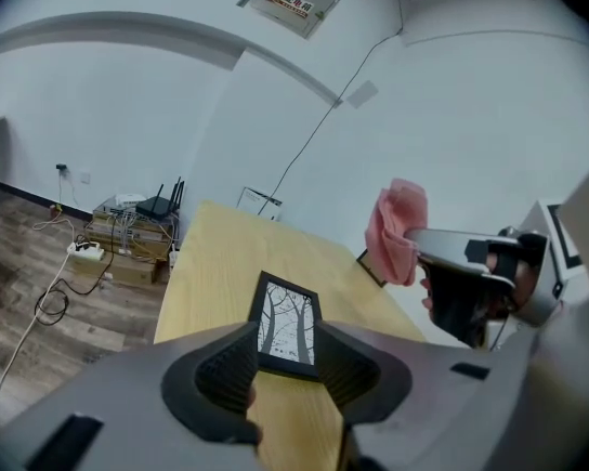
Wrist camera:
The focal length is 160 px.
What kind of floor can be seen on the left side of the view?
Grey-brown wood-look flooring
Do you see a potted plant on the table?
No, there isn't one.
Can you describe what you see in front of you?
A light wooden table stands against white walls, with a black-framed picture of bare trees lying between the jaws of your gripper. To the right, another hand-held gripper is holding a pink cloth. On the left, networking gear with antennas sits on cardboard boxes near a power strip and some loose cables.
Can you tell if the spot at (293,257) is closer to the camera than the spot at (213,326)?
No
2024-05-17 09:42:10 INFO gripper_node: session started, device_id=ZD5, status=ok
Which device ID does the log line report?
The log line reports the device ID ZD5.
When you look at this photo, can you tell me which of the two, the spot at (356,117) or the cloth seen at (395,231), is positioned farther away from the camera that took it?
The spot at (356,117) is the farther one.
